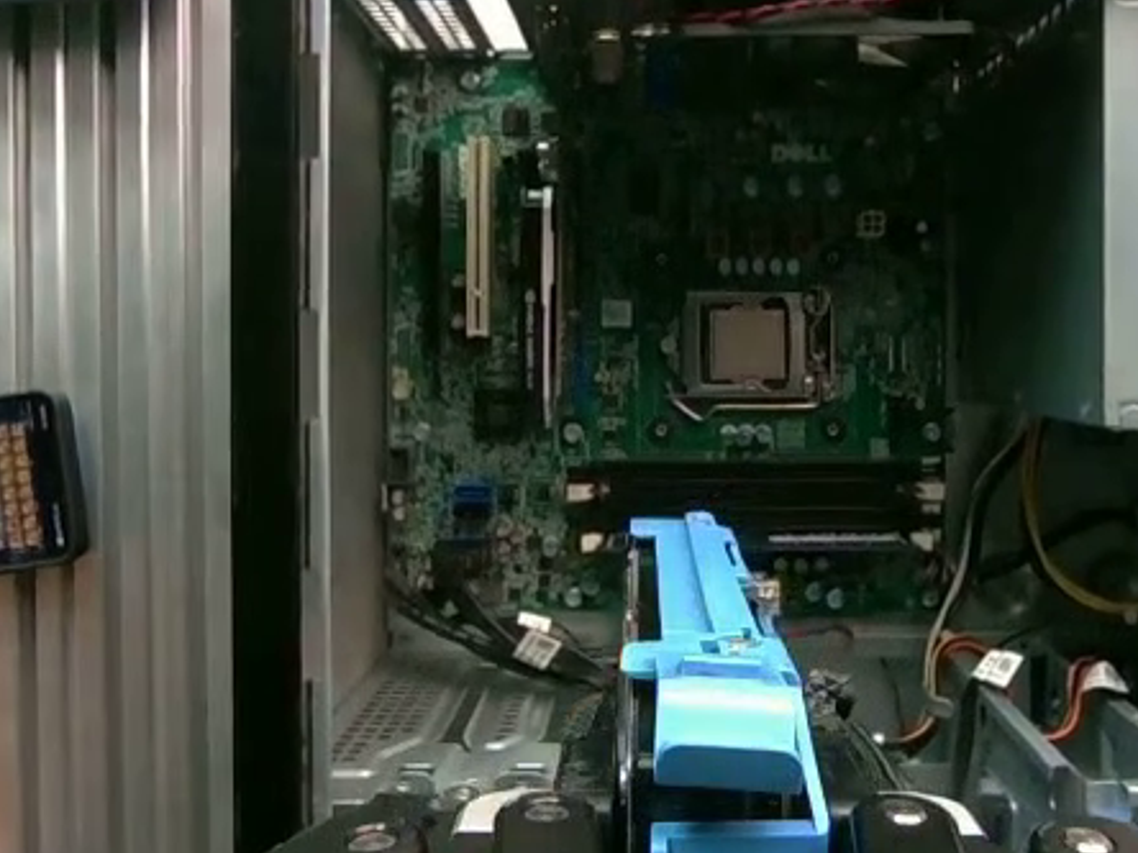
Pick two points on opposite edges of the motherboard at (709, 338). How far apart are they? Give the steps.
Actual size ~ 24.3 cm
Edges: (390, 338), (944, 338)
Size in pixels = 944 - 390 = 554 px
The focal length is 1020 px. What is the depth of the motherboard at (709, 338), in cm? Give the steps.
Distance from the camera = focal length * actual size / size in pixels = 1020 * 24.3 / 554 = 44.7 cm
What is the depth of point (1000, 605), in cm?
45.1
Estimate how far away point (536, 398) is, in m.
0.38
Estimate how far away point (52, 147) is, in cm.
46.4
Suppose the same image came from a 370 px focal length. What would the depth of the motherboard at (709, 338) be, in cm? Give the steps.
Distance from the camera = focal length * actual size / size in pixels = 370 * 24.3 / 554 = 16.2 cm
